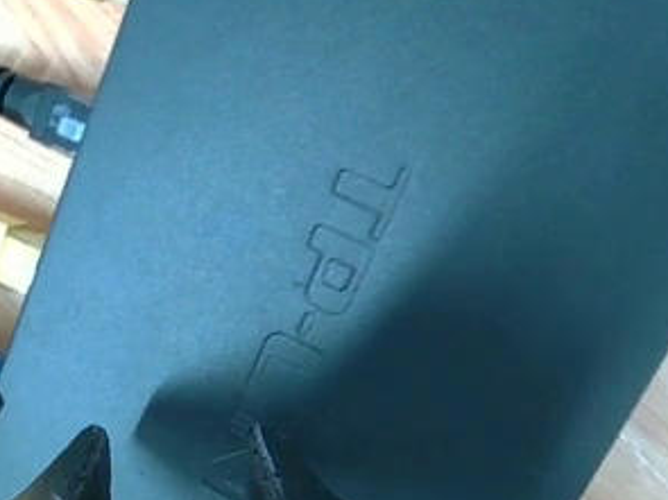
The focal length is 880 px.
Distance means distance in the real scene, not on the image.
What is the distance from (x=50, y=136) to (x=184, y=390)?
0.053 metres

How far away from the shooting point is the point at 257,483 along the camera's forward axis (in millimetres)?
127

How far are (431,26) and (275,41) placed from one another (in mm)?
24

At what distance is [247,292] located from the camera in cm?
14.6

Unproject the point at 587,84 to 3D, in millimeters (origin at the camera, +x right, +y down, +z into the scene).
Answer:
(35, -23, 133)

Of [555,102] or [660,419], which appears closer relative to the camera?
[555,102]

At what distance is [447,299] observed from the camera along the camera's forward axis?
0.458 ft

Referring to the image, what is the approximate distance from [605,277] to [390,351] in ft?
0.109

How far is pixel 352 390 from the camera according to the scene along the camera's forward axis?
0.473 feet

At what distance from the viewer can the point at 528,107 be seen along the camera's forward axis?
13.4cm

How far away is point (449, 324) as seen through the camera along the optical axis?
0.459 ft

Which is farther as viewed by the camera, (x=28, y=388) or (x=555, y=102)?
(x=28, y=388)

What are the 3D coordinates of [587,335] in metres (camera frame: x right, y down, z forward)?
(0.037, 0.013, 0.137)

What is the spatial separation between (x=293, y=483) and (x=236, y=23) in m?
0.073

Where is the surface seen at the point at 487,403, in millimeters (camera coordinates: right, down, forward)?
(23, 24, 140)

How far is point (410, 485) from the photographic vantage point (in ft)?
0.471

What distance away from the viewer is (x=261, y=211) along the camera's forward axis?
0.144 m

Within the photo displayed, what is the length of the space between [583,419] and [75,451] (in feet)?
0.251

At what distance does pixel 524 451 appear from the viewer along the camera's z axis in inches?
5.51

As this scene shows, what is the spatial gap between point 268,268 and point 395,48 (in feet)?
0.128

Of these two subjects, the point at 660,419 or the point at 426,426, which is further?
the point at 660,419
